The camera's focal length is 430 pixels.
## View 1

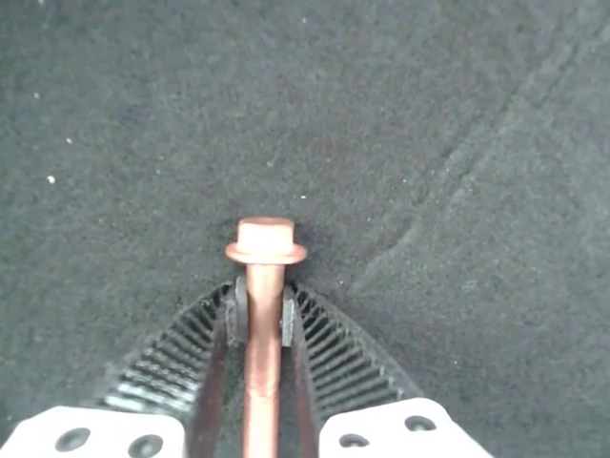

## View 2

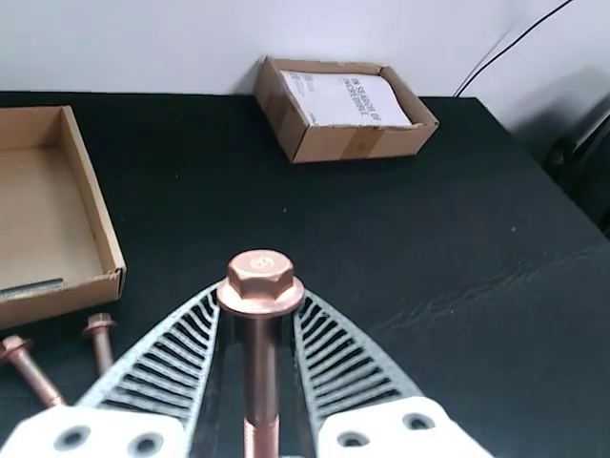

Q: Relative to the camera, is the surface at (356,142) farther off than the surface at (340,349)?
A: yes
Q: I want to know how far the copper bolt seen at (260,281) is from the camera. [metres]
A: 0.110
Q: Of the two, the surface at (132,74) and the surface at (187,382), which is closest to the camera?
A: surface at (187,382)
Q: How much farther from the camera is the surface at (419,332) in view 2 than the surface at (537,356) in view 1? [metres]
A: 0.249
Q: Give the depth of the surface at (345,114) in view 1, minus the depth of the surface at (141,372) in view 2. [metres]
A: 0.046
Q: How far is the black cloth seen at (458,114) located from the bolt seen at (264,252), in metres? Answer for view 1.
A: 0.073
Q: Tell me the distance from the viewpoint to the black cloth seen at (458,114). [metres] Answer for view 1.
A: 0.133
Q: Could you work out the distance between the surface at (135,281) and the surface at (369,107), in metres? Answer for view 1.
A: 0.094
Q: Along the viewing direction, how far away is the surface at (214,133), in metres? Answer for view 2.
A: 0.464
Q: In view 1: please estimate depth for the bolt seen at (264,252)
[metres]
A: 0.117
